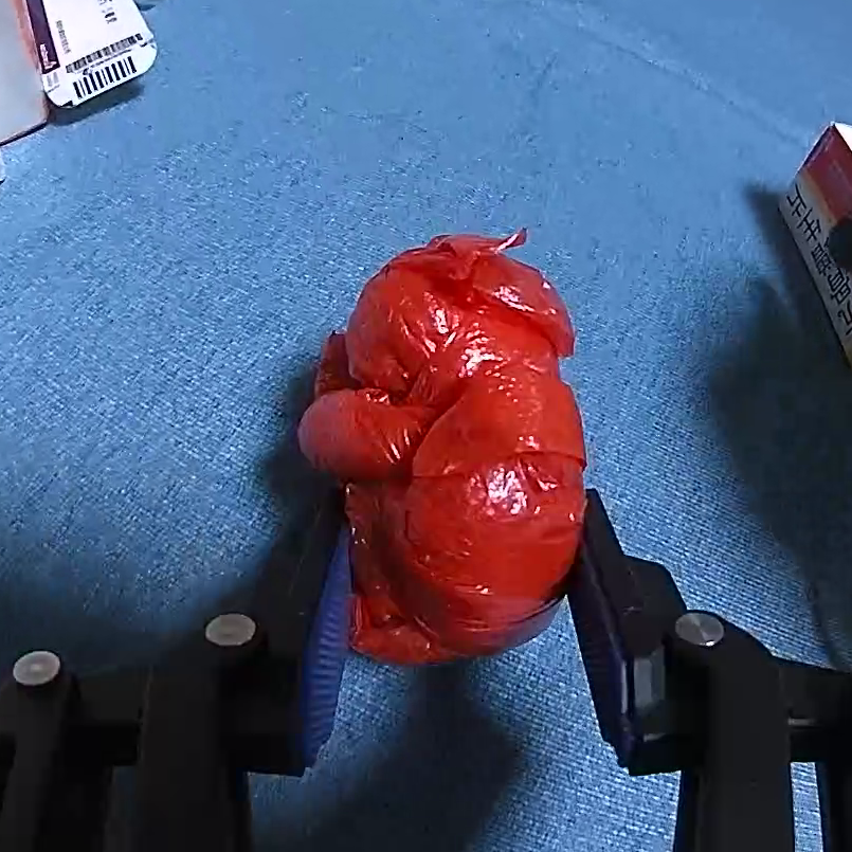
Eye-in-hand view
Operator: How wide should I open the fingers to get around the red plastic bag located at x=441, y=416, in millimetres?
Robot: 43
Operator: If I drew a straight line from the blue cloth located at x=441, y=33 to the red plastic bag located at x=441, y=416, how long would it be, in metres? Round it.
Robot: 0.22
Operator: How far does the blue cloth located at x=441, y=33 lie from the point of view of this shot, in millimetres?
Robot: 262
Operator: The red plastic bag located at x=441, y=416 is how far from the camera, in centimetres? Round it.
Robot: 10
